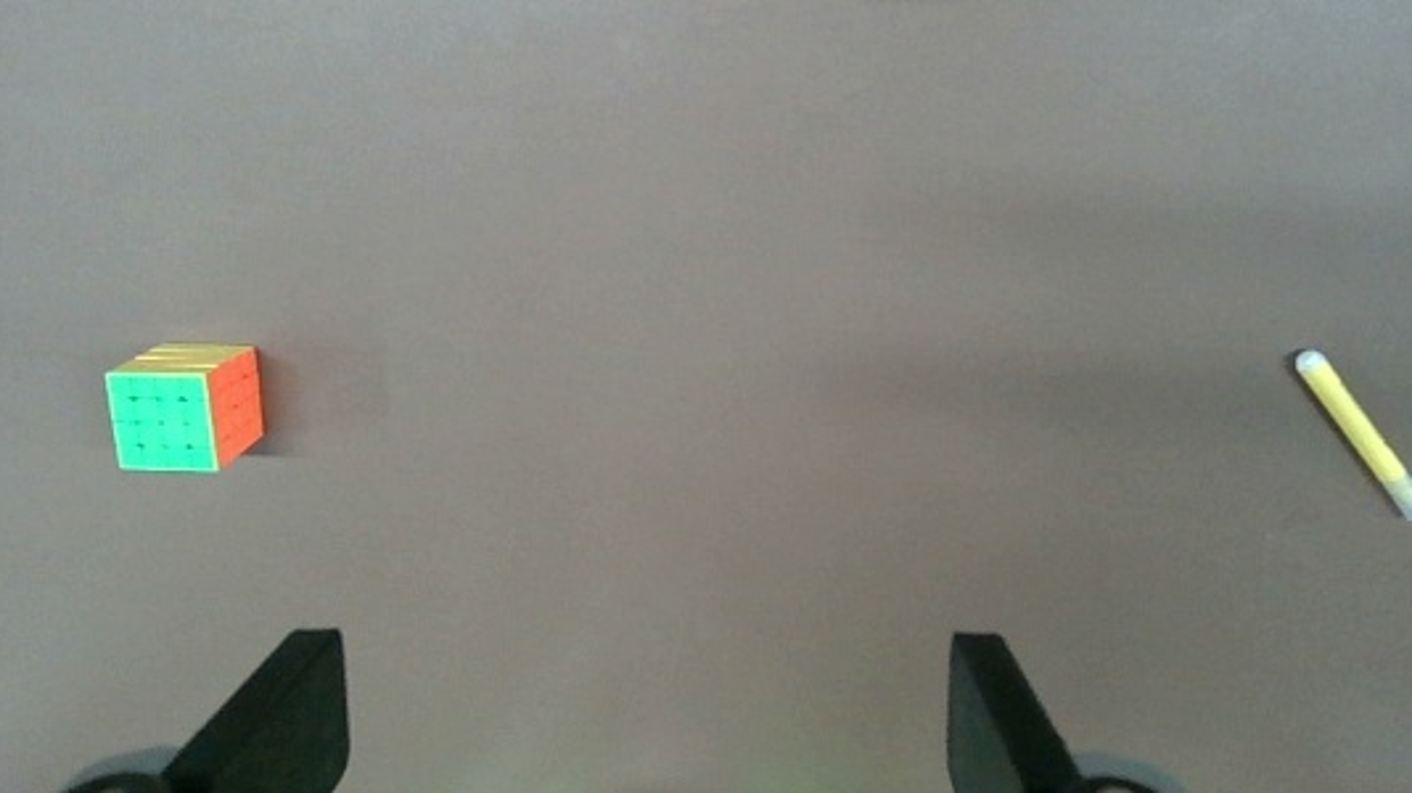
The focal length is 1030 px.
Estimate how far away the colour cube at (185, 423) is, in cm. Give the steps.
Physical span: about 7.6 cm
Edges: (185, 344), (185, 469)
Span in pixels = 469 - 344 = 125 px
Distance from the camera = focal length * physical span / span in pixels = 1030 * 7.6 / 125 = 62.6 cm
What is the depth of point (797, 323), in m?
0.609
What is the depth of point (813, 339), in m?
0.610
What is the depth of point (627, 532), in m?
0.648
